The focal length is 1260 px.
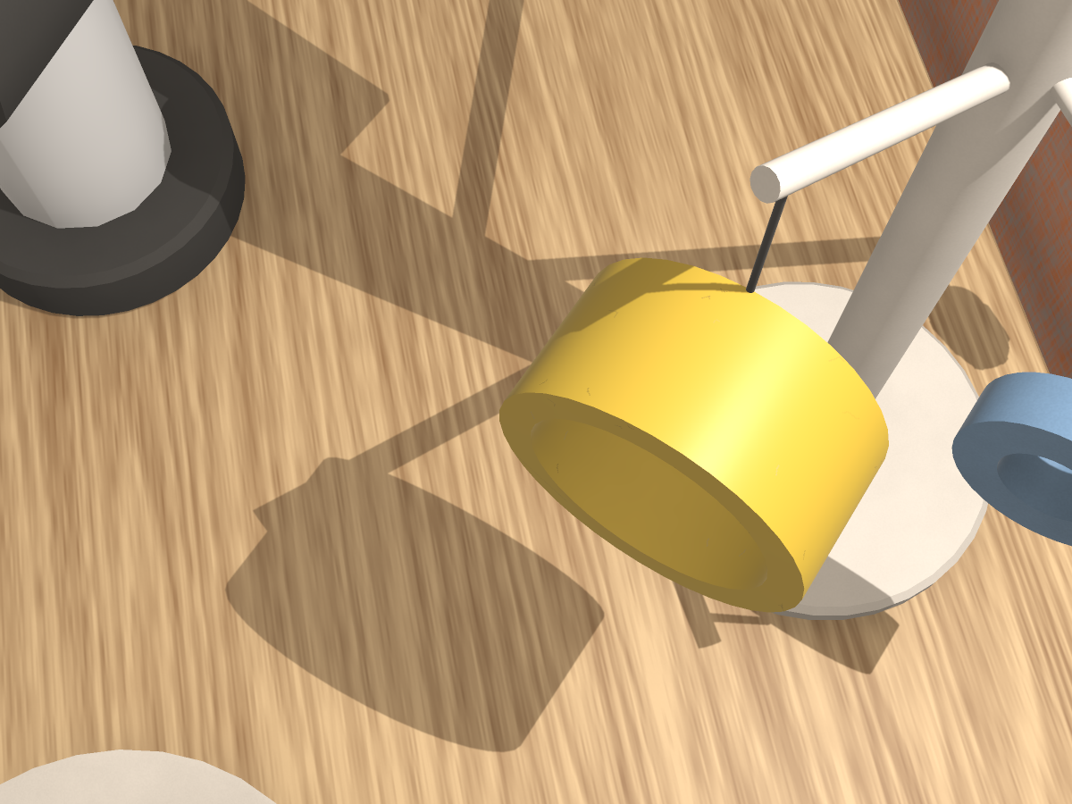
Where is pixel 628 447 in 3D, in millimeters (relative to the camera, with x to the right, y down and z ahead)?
(29, 14, 391)

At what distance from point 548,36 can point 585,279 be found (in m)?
0.146

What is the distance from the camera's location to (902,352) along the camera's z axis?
45.3 cm

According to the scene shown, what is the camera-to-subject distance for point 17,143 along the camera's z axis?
51.1cm

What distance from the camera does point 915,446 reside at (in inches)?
21.84

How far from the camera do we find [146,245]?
22.33 inches

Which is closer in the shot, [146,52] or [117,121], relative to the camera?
[117,121]

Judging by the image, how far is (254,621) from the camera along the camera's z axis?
535 mm

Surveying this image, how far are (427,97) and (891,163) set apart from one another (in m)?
0.236

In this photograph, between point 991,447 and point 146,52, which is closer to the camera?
point 991,447

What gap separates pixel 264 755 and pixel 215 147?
276 millimetres

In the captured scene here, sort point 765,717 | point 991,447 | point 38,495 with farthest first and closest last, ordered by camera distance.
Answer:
point 38,495 > point 765,717 > point 991,447

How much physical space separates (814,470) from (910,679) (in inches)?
9.84

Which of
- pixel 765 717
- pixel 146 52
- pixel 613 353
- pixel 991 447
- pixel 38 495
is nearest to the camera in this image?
pixel 613 353

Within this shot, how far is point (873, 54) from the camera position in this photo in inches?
25.89

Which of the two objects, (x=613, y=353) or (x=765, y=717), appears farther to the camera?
(x=765, y=717)

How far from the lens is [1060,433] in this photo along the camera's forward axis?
35.0 cm

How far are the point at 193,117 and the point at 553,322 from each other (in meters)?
0.195

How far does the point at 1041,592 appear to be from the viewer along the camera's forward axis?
0.543 m

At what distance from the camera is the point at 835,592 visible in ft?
1.733

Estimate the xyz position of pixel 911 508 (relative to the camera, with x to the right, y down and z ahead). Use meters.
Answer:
(0.162, 0.046, 0.543)

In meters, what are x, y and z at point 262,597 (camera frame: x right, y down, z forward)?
(-0.117, 0.083, 0.539)

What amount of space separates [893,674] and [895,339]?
6.53 inches
